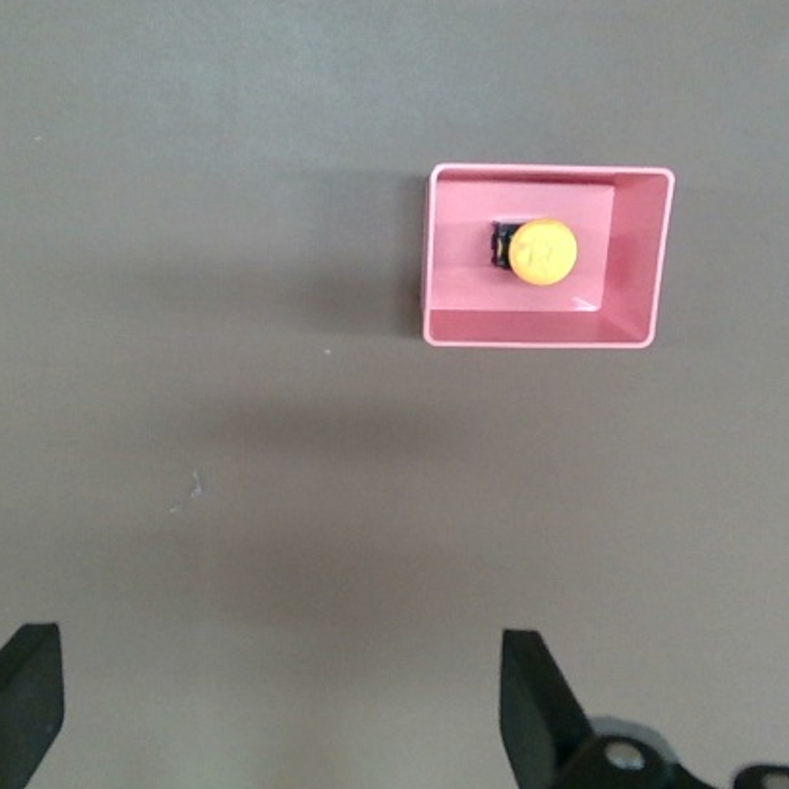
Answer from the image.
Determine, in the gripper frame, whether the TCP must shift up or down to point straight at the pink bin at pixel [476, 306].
up
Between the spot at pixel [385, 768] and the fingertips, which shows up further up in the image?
the fingertips
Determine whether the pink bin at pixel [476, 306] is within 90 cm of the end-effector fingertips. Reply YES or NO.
YES
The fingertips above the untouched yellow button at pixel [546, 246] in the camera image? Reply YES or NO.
NO
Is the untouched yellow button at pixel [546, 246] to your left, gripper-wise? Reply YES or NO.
NO
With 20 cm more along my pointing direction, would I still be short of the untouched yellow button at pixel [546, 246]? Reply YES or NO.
YES
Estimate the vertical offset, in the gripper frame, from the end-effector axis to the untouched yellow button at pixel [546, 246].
up 10.3 cm
